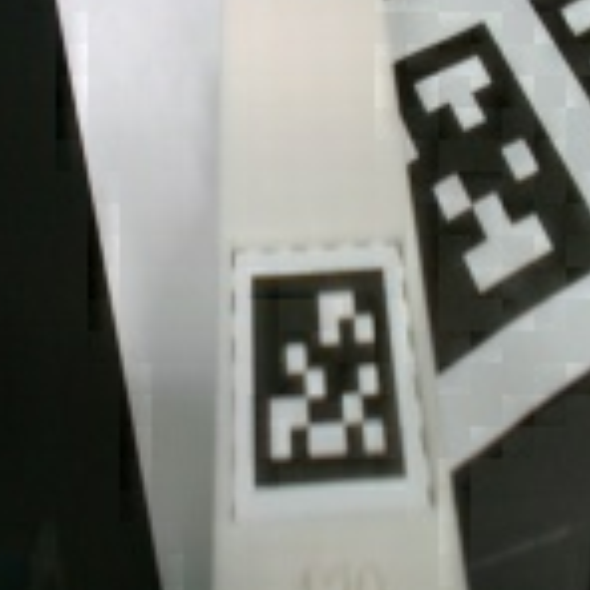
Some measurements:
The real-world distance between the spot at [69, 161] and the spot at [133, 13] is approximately 3.2 cm.
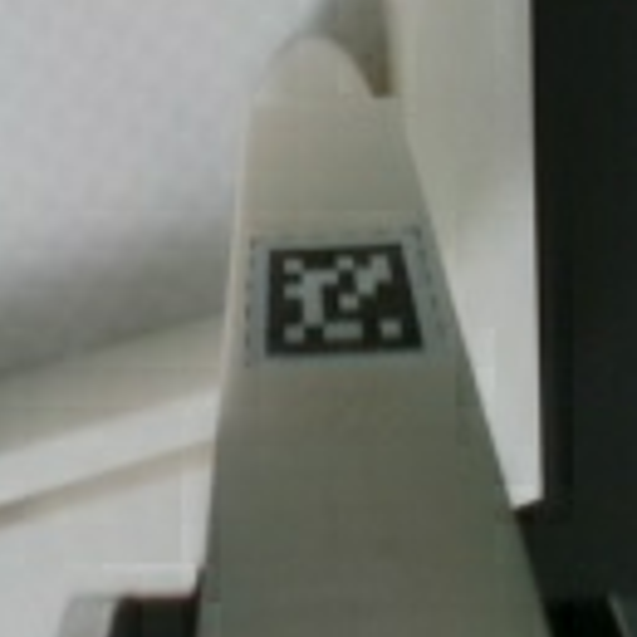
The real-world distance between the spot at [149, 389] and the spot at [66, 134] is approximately 4.0 cm.
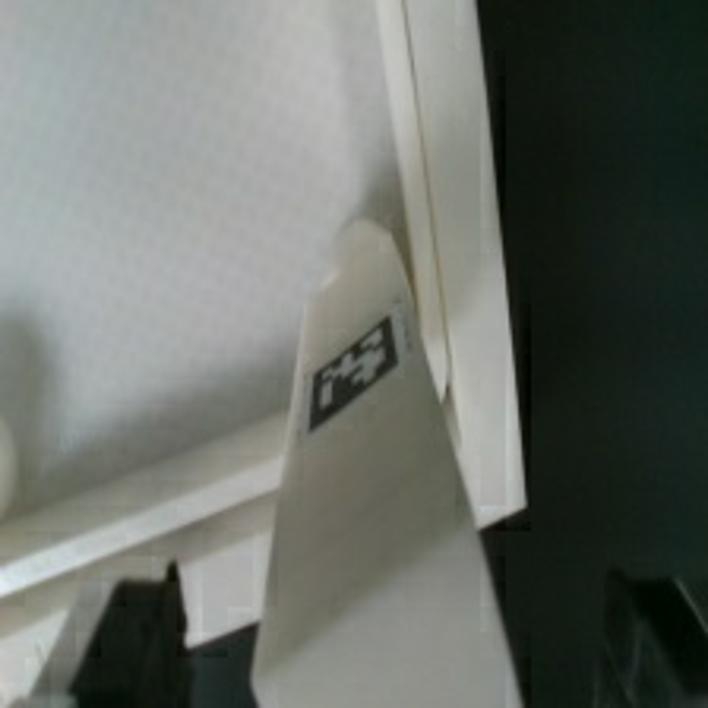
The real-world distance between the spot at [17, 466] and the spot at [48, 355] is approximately 3.2 cm.
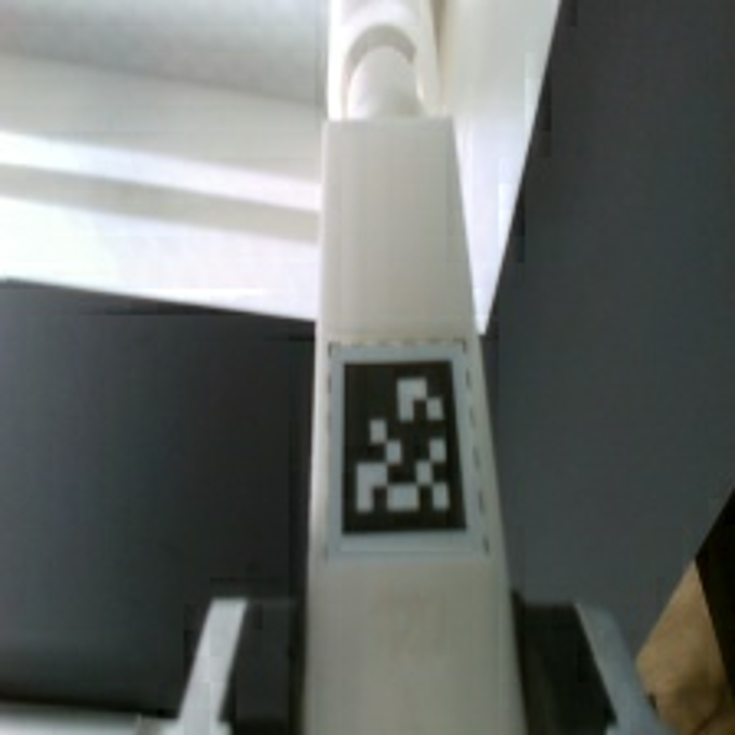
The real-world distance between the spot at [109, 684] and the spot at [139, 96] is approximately 29.8 cm.
